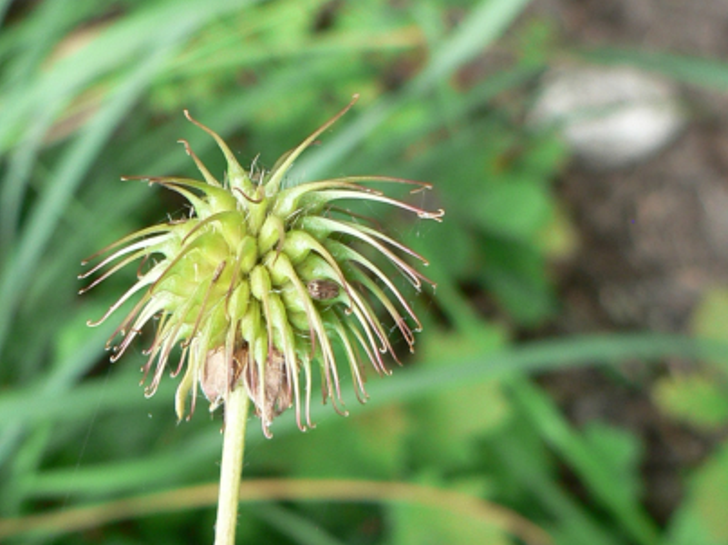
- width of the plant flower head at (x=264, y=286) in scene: 1.8 cm
